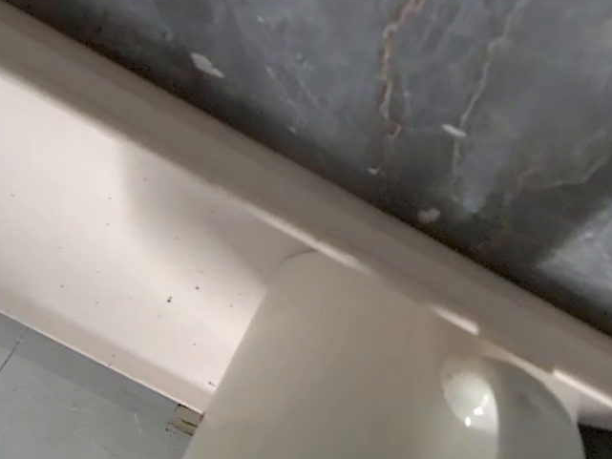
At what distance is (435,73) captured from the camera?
0.088 metres

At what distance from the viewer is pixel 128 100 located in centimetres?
11.5

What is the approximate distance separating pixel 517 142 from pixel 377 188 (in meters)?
0.034

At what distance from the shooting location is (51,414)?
808mm

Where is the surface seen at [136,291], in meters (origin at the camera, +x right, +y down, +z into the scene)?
(-0.062, 0.021, 0.261)

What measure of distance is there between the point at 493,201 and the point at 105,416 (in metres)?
0.780

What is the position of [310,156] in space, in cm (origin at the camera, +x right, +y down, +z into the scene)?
(0.1, -1.3, 12.1)

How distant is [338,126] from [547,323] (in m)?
0.051

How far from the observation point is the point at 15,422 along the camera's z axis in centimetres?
80.1

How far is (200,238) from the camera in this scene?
181 millimetres

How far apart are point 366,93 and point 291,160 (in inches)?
1.20

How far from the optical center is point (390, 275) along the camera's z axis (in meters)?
0.113

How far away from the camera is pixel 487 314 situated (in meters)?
0.112

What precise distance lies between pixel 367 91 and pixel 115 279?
0.602 feet

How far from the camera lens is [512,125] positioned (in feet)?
0.289

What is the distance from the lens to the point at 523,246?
0.368 feet

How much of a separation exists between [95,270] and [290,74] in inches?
7.01

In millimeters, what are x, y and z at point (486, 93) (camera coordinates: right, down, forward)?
(25, -18, 86)
